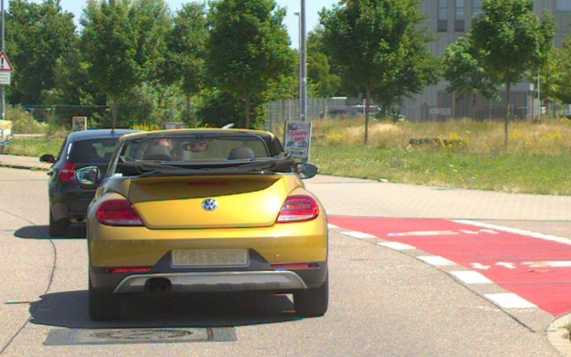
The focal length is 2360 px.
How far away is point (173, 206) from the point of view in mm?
16534

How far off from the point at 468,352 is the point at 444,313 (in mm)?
2623

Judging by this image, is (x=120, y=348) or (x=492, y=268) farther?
(x=492, y=268)

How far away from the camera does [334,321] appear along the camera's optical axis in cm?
1691

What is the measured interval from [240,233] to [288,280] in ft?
1.59

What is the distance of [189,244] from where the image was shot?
16393 mm

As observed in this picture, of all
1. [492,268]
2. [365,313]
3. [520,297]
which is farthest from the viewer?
[492,268]

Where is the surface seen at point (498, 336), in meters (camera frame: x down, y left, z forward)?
(1.04, -1.41, 15.57)

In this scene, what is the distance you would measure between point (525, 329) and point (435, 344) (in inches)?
45.0

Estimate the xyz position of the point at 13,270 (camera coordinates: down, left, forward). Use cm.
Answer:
(90, 266, 2303)

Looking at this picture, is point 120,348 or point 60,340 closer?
point 120,348

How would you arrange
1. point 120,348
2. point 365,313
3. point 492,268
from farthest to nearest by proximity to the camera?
1. point 492,268
2. point 365,313
3. point 120,348

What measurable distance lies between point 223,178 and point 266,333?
123 cm

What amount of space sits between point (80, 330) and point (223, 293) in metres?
1.05

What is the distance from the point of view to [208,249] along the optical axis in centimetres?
1642

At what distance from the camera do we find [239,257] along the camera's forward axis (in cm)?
1642

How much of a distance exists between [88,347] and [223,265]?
1339mm

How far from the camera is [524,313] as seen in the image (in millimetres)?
17257

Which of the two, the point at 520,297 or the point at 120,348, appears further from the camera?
the point at 520,297

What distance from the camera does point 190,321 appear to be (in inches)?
675

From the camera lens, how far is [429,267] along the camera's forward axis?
22.6 metres

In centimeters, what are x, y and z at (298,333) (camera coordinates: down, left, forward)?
(106, -9, 1626)

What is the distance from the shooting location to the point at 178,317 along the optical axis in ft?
57.3
